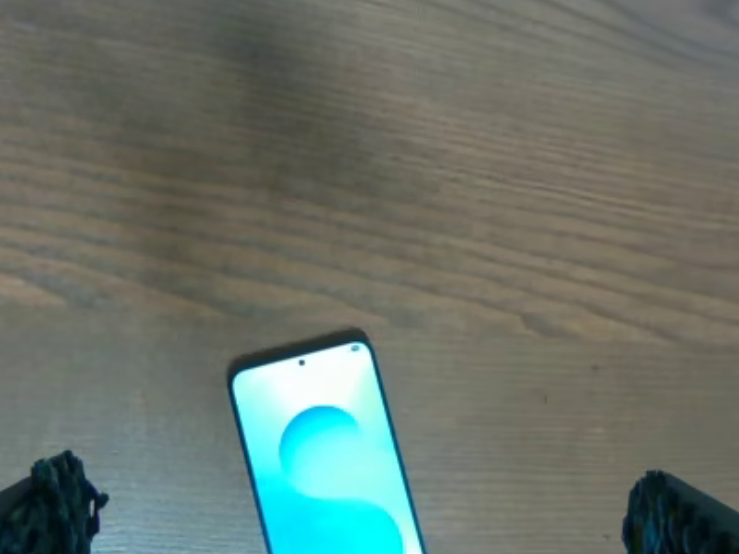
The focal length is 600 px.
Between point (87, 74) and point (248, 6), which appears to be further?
point (248, 6)

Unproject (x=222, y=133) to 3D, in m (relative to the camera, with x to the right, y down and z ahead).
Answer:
(-0.078, -0.076, 0.318)

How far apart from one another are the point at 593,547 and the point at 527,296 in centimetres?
14.6

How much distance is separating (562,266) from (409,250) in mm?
97

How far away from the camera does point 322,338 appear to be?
0.313m

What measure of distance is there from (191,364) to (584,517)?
0.762 ft

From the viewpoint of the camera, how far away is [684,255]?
389mm

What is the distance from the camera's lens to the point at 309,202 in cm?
32.4

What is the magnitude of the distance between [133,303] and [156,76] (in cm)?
12.0

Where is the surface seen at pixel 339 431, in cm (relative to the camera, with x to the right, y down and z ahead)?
(-1.5, 7.7, 29.7)

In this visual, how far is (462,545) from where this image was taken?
313mm

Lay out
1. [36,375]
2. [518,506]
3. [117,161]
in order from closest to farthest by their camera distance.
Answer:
[36,375] → [117,161] → [518,506]

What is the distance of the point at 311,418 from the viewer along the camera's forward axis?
0.967 feet

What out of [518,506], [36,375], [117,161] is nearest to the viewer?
[36,375]

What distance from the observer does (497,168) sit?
0.362 metres

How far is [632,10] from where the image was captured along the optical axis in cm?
41.6

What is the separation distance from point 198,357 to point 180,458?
4.9 cm

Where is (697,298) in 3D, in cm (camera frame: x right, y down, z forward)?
(21.0, 1.4, 38.6)

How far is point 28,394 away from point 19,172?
106 millimetres

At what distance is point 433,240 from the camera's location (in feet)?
1.118

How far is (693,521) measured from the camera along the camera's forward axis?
0.082 metres

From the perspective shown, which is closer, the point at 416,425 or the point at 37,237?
the point at 37,237
